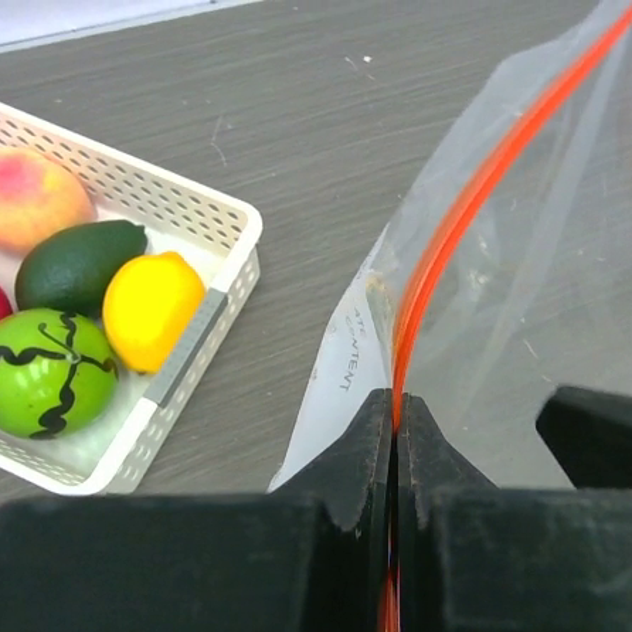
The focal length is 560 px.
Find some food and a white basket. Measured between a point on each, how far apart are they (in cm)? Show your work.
Food: at (145, 305), depth ≈ 36.4 cm
White basket: at (180, 192), depth ≈ 37.8 cm
Offset in the image plane ≈ 8.0 cm
Depth offset = 37.8 - 36.4 = 1.4 cm
Straight-line distance = sqrt(offset in the image plane^2 + depth offset^2) = sqrt(8.0^2 + 1.4^2) = 8.1 cm
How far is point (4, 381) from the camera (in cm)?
31.4
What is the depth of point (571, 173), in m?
0.509
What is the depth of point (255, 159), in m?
0.488
